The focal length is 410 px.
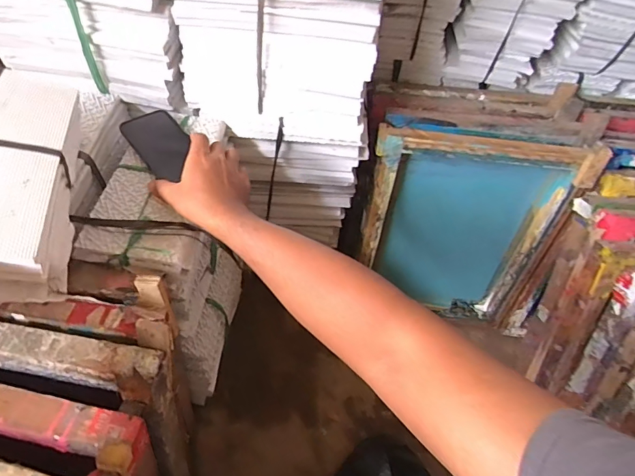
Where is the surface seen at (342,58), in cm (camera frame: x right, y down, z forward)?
(3.3, -25.6, 58.9)

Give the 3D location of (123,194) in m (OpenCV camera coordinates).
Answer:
(-0.265, -0.059, 0.540)

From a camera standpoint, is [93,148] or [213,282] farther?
[213,282]

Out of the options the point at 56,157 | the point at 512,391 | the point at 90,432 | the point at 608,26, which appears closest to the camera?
the point at 512,391

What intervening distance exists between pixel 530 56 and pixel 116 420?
823 mm

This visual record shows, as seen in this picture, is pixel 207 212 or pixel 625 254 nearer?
pixel 207 212

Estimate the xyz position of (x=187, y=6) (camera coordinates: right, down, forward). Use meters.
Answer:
(-0.180, -0.320, 0.556)

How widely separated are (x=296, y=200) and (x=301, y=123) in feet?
0.58

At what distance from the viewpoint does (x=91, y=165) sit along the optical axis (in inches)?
22.75

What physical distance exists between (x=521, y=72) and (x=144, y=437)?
81.8 cm

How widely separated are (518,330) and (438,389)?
734mm

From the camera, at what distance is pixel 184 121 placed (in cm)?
64.6

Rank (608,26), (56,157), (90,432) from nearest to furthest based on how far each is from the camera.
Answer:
(90,432), (56,157), (608,26)

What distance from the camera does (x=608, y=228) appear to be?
26.47 inches

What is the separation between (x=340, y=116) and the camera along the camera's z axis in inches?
25.56

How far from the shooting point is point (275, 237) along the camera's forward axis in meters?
0.43

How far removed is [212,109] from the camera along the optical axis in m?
0.67

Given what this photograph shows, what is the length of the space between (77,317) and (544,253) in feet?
2.62

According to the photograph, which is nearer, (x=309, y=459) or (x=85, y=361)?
(x=85, y=361)

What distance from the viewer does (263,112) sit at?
65.8cm

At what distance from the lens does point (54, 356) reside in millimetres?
419

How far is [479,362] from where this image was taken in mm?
328

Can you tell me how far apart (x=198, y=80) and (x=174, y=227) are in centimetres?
26.3
